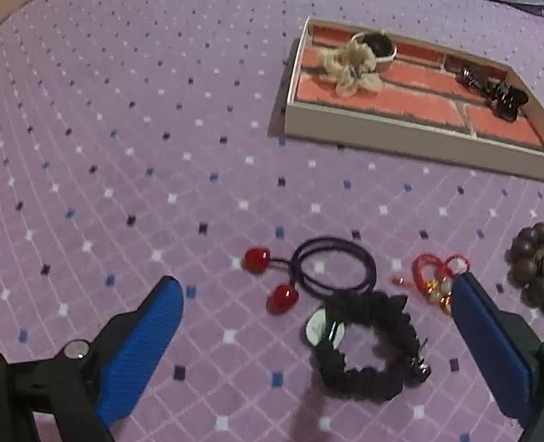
how far is the point at (232, 24) from the bed at pixel (85, 121) in real life
Give it in metres. No need to be exact. Number only. -> 0.29
Say how much deeper the bed at pixel (85, 121) sits than the point at (195, 369). Give it in metres. No need to be exact. Number only. -> 0.13
Looking at this photo, what's the depth of the point at (232, 24) (metres)? No need to be exact. Number only. -> 0.48
what depth is the point at (398, 118) at
Give it in metres. No need to be exact. Number only. -> 0.34
How far does the camera sit from the point at (161, 42) (metres)? No need to be exact. Number only. -> 0.44
Range to the point at (83, 229) (metres)? No need to be exact. Number only. -> 0.23
So how far away from us is the point at (381, 165) in this picture (metres)? No need to be exact. Number only. -> 0.30
Quick one: depth of the point at (178, 137) (metres)? No need to be exact. Number only. -> 0.31
